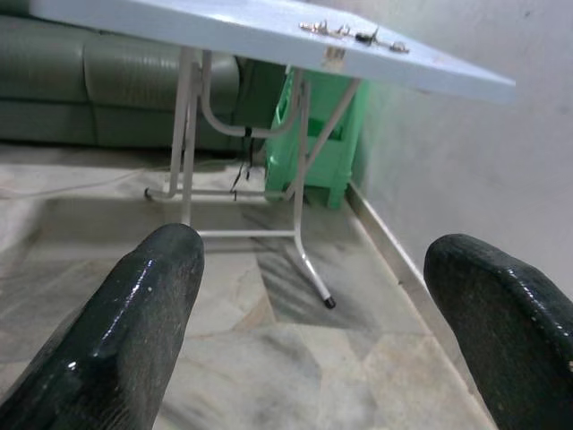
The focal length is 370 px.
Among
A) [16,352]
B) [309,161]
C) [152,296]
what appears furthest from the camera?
[309,161]

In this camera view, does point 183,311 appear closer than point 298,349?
Yes

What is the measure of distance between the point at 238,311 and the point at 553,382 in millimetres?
999

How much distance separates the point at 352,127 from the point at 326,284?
0.594 metres

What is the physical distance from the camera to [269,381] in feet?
2.870

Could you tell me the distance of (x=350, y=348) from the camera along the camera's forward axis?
3.276ft

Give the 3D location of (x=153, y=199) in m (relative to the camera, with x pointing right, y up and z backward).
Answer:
(-0.499, 0.056, -1.323)

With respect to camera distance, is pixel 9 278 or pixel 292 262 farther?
pixel 292 262

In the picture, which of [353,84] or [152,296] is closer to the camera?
[152,296]

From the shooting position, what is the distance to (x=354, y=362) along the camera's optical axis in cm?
97.0

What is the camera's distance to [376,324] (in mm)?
1092

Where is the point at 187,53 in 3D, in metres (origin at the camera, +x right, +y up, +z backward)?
(-0.214, 0.333, -0.750)

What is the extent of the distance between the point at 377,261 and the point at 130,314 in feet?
4.343

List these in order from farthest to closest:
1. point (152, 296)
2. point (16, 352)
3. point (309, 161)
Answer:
point (309, 161)
point (16, 352)
point (152, 296)

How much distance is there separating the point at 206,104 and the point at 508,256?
3.205 feet

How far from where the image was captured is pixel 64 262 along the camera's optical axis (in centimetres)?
101.2

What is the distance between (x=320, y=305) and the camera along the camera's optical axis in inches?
43.29

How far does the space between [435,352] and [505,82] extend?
0.760 metres

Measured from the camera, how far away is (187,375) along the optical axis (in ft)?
2.760

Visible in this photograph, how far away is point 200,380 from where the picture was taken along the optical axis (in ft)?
2.758

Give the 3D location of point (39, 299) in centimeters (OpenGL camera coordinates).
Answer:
(-62.8, -21.2, -90.7)

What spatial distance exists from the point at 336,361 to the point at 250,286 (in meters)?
0.324

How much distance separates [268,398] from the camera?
84.4cm
